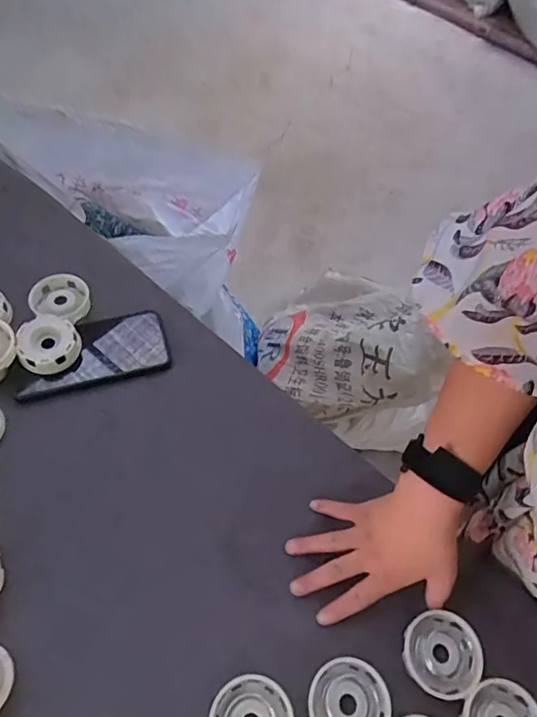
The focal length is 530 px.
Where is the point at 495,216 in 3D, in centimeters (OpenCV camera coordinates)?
(14.4, -9.0, 33.4)

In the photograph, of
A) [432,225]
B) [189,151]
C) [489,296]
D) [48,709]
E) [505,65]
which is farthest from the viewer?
[432,225]

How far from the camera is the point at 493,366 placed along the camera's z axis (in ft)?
1.186

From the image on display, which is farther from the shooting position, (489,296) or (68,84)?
(68,84)

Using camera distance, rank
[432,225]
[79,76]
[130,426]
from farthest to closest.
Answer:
[79,76]
[432,225]
[130,426]

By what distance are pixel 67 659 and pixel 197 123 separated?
1.121 metres

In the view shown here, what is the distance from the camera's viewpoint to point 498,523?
461 mm

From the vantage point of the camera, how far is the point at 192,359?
1.781 feet

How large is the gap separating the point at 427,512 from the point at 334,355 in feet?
1.456

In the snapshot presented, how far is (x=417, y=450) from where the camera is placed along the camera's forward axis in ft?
1.326

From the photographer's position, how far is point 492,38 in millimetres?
812

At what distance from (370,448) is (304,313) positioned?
14.17 inches

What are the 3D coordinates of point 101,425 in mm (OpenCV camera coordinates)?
(-158, 64, 497)

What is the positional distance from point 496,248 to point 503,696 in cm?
34.8

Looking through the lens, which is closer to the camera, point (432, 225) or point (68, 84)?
point (432, 225)

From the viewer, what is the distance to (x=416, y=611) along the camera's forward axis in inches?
17.24

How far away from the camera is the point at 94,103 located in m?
1.203

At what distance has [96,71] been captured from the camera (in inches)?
45.53

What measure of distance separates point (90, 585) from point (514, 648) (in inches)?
14.49

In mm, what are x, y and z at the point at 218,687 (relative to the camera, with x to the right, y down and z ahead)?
(-39, 254, 407)

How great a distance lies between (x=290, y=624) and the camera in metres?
0.434

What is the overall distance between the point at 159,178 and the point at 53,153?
0.151 metres
